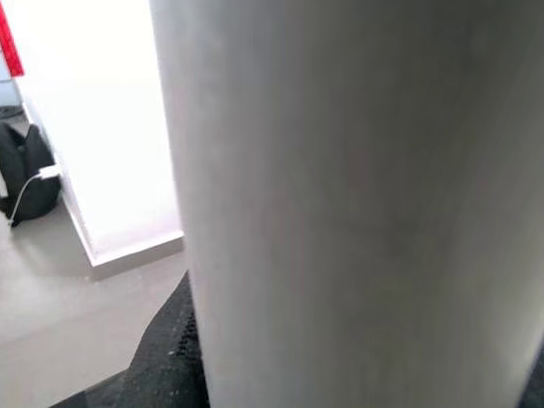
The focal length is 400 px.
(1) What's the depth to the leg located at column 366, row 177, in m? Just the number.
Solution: 0.039
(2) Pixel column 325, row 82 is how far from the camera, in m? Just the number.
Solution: 0.035
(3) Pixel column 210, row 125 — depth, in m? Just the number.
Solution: 0.041
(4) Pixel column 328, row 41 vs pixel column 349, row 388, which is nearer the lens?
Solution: pixel column 328, row 41
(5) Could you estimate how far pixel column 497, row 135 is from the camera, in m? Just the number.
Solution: 0.040
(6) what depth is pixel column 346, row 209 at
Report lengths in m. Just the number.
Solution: 0.041
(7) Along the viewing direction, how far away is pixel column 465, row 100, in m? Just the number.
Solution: 0.037
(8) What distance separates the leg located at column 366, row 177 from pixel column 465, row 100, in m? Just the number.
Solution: 0.012
